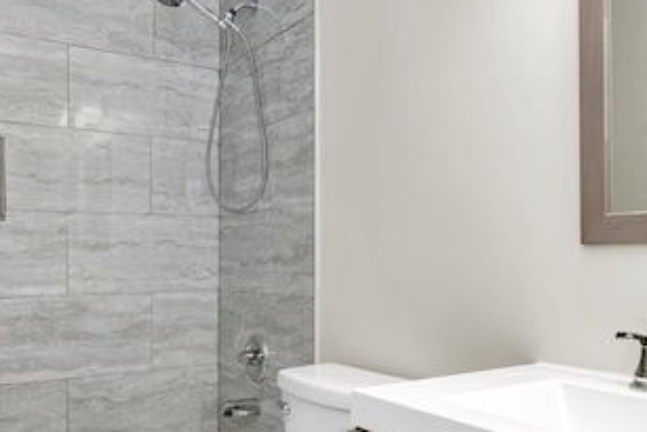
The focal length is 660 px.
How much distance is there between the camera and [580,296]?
130cm

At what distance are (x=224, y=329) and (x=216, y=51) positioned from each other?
3.77ft

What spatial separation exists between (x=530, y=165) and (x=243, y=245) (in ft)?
4.64

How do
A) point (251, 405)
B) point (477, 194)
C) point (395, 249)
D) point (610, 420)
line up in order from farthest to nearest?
point (251, 405)
point (395, 249)
point (477, 194)
point (610, 420)

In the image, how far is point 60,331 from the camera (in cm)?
243

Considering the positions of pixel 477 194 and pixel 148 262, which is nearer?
pixel 477 194

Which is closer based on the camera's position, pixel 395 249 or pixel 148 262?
pixel 395 249

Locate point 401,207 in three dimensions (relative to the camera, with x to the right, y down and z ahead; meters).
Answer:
(0.21, -0.02, 1.81)

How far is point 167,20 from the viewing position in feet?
8.85

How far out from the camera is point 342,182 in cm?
206

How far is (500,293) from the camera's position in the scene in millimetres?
1484

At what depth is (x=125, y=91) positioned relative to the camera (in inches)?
102

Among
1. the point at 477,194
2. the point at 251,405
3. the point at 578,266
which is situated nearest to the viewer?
the point at 578,266

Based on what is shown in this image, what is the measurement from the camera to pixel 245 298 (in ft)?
8.44

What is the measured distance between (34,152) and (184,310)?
0.81 meters

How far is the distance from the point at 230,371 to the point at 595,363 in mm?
1671

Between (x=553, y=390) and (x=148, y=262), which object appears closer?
(x=553, y=390)

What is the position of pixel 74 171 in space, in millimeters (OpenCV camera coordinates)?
(-909, -157, 2484)

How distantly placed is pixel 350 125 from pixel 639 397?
3.94 ft

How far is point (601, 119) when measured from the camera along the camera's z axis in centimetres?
128

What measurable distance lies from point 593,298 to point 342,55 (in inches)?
44.6

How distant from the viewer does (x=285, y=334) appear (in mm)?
2303

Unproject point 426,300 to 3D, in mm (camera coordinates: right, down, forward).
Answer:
(270, 222, 1705)
